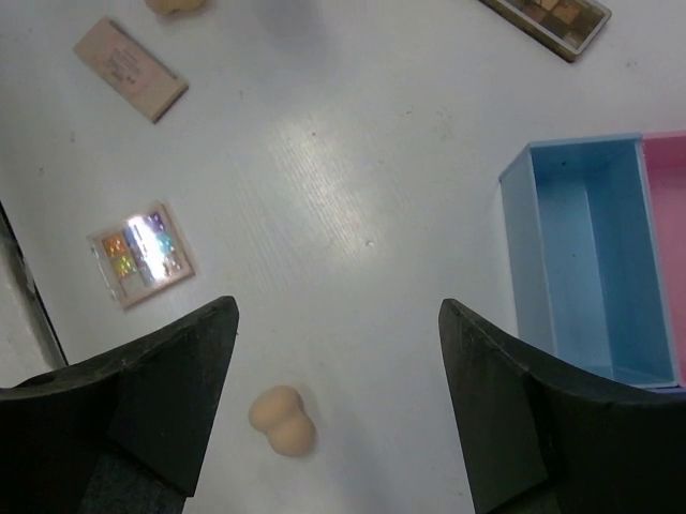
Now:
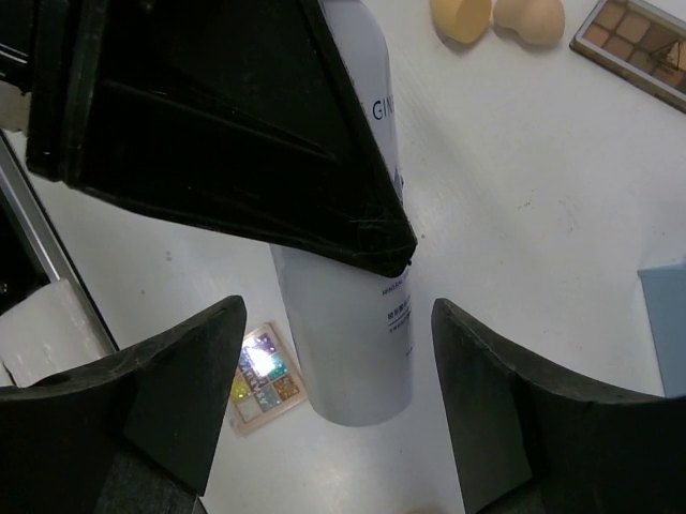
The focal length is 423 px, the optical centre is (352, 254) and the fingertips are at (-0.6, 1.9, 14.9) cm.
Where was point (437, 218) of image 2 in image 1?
[328, 119]
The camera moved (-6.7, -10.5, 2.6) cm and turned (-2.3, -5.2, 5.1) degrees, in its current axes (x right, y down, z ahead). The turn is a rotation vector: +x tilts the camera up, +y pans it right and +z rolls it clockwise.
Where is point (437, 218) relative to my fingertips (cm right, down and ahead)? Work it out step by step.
In image 1: (328, 119)
Lens distortion: small
Corrected for the turn = (328, 119) rotated by (2.3, 5.2, -5.1) degrees = (354, 101)
Shift in y = 101 - 218 = -117 px
Pixels from centre = 101 - 254 = -153 px
Depth = (focal length * move down - pixels from centre * move ahead) / shift = (423 * (-10.5) - (-153) * 2.6) / (-117) = (-4441.5 - (-397.8)) / (-117) = -4043.7 / (-117) = 34.6 cm
Right of the camera = (x - centre x) * depth / focal length = (437 - 352) * 34.6 / 423 = 7.0 cm
Down from the camera = (y - centre y) * depth / focal length = (218 - 254) * 34.6 / 423 = -2.9 cm
From the fingertips = (right, down, depth) - fingertips = (7.0, -2.9, 34.6) - (-0.6, 1.9, 14.9) = (7.6, -4.8, 19.7) cm
Would closing now pinch that exact spot? no
